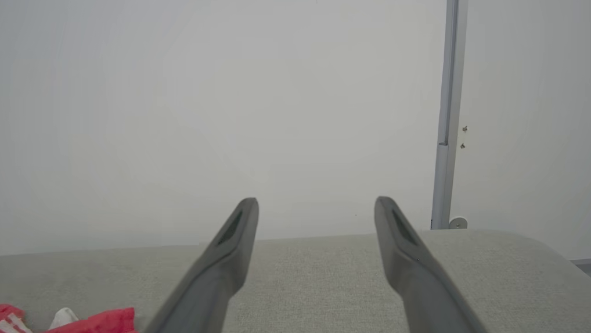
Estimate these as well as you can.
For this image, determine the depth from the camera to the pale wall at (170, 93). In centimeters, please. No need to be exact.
About 56 centimeters
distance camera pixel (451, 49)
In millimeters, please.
About 561 millimeters
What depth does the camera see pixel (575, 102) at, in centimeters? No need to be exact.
About 59 centimeters
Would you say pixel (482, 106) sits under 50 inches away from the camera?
Yes
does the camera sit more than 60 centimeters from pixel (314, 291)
No
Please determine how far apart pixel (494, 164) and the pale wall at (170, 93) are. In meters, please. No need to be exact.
About 0.72 meters
